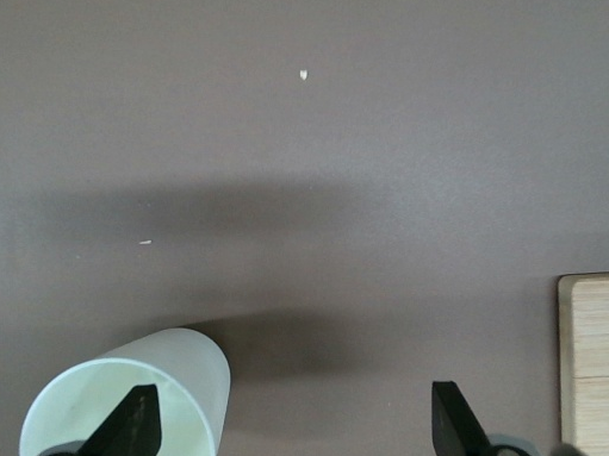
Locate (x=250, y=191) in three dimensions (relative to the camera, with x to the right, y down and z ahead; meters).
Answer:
(-0.029, -0.020, 0.255)

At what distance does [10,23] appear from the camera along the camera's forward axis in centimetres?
25.6

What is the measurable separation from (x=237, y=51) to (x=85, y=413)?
0.194 m

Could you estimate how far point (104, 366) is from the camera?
0.212 meters

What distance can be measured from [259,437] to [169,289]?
3.83 inches

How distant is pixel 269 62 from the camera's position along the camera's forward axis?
25.1 cm

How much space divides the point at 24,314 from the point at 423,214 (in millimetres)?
230

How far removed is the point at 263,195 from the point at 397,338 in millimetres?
108

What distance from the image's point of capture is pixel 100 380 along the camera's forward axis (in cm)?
21.8

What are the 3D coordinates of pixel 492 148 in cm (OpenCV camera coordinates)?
(10.3, -4.4, 24.7)

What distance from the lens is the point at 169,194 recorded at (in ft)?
0.843

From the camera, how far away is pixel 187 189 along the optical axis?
25.6 cm

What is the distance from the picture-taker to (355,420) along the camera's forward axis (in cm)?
25.9

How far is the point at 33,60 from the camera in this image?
0.257m

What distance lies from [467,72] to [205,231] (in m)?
0.168

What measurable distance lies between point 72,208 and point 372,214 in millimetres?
166

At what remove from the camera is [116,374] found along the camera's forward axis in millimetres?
232

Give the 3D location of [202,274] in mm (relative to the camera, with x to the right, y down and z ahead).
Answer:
(-56, 26, 258)
